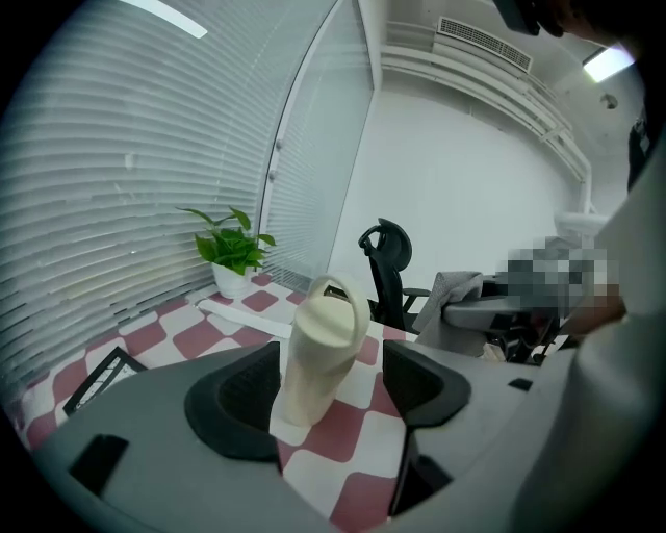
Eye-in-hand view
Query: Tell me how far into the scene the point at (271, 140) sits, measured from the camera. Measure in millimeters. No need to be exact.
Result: 411
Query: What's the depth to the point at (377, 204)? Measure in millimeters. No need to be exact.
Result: 1446
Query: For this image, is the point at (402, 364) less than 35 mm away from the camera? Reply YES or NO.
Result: NO
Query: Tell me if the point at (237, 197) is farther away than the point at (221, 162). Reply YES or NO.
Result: YES
